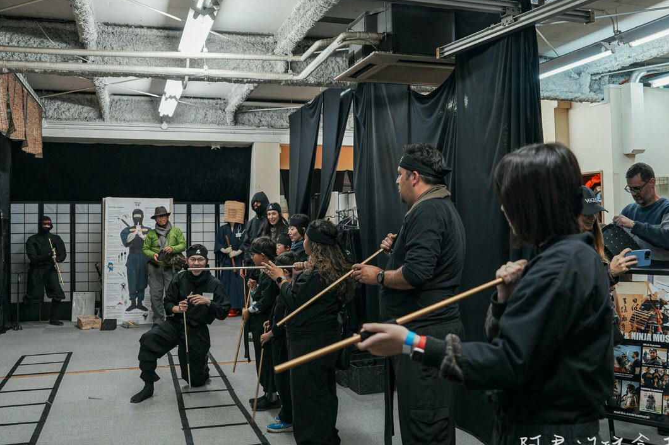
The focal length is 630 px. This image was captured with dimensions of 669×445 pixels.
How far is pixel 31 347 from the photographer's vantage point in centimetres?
702

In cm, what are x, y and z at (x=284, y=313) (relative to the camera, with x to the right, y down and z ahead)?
(-31, 57, 396)

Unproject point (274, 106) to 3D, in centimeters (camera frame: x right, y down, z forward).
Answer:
(-91, -175, 935)

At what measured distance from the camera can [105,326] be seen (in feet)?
27.3

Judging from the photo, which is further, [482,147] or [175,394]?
[175,394]

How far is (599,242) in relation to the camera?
9.95 ft

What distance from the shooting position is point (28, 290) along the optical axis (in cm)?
894

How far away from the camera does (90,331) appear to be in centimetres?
824

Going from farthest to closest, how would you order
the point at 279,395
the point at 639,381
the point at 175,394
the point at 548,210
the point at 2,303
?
the point at 2,303
the point at 175,394
the point at 279,395
the point at 639,381
the point at 548,210

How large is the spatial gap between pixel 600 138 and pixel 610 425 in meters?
4.37

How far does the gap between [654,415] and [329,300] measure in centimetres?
175

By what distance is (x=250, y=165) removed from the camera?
9.98m

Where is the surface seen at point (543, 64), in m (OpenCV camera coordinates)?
(1.99, -1.51, 5.87)

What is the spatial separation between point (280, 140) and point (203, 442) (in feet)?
20.9

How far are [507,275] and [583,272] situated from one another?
7.4 inches

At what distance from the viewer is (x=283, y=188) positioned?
10859 millimetres

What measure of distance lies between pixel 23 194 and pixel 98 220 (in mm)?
1137

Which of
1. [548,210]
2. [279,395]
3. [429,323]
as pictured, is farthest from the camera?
[279,395]

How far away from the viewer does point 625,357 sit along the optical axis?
332cm

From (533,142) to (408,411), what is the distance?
60.4 inches

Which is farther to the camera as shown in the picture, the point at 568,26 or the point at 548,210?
the point at 568,26

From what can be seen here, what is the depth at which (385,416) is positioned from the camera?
12.1ft
